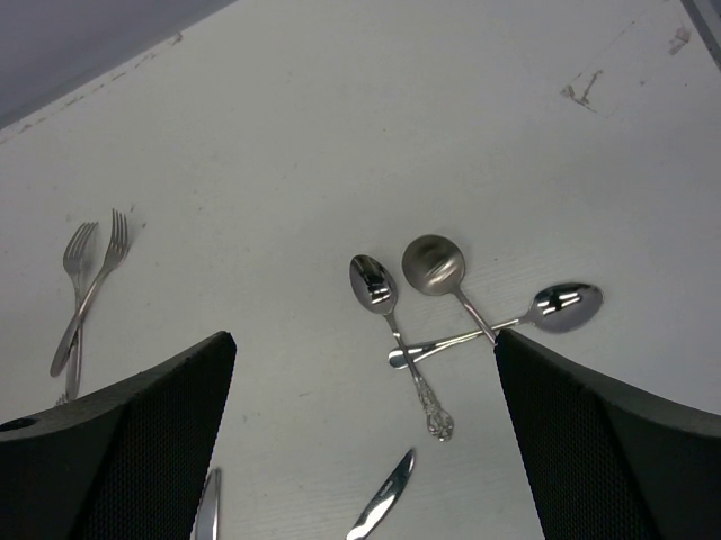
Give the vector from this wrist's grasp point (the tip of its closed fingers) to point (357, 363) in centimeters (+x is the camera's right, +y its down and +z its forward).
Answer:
(-0.9, 5.6, 22.9)

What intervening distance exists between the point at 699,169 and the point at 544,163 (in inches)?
4.29

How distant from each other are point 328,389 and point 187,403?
280 mm

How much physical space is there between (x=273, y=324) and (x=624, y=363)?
288 mm

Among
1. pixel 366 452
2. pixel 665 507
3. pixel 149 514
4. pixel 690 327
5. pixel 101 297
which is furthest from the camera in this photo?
pixel 101 297

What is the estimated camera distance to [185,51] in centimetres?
48.8

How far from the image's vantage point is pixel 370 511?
0.357 meters

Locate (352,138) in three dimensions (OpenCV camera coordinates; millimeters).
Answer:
(-16, -128, 412)

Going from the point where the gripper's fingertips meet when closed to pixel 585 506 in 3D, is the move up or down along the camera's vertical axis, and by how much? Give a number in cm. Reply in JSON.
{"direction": "down", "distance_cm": 2.9}

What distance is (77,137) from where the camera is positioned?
1.689 ft

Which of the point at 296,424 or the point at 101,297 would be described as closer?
the point at 296,424

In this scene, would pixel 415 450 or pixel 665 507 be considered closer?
pixel 665 507

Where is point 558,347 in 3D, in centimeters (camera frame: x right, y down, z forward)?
(14.4, 5.4, 33.6)

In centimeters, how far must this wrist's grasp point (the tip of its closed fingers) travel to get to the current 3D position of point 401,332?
22.6

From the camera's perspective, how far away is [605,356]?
1.069 ft

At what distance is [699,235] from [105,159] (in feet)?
1.895

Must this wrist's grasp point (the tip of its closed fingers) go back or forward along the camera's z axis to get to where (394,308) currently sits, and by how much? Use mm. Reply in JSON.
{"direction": "forward", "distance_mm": 227}

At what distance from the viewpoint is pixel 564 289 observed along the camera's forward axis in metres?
0.324

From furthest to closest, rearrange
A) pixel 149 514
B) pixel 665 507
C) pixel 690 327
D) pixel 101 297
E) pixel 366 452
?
pixel 101 297 > pixel 366 452 > pixel 690 327 > pixel 149 514 > pixel 665 507

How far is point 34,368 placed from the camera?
0.481 metres

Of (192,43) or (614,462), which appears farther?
(192,43)

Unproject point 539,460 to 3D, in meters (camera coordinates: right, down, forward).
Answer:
(0.044, 0.047, 0.113)

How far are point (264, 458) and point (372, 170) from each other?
274mm

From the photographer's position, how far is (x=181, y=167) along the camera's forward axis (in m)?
0.464

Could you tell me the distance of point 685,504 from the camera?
62mm

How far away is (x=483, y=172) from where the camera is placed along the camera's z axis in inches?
14.65

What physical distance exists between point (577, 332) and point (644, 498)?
0.287m
